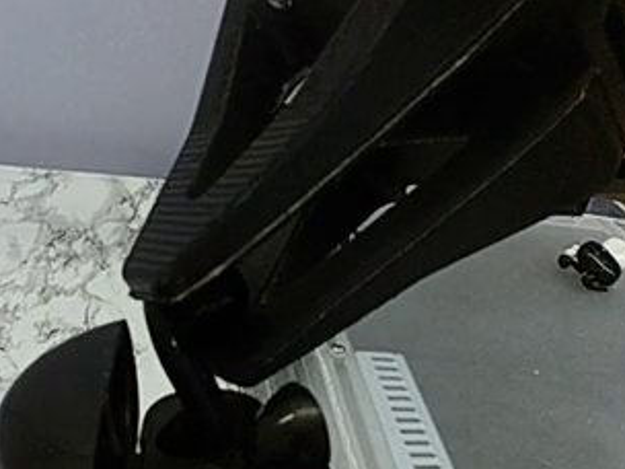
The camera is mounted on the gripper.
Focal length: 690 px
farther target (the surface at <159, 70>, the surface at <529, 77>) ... The surface at <159, 70>
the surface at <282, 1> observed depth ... 12.6 centimetres
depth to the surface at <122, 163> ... 75.0 centimetres
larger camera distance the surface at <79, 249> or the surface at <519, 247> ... The surface at <519, 247>
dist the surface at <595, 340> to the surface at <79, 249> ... 45.5 centimetres
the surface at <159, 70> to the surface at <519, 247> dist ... 43.0 centimetres
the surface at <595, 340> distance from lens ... 58.8 centimetres
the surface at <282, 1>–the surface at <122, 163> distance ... 65.8 centimetres
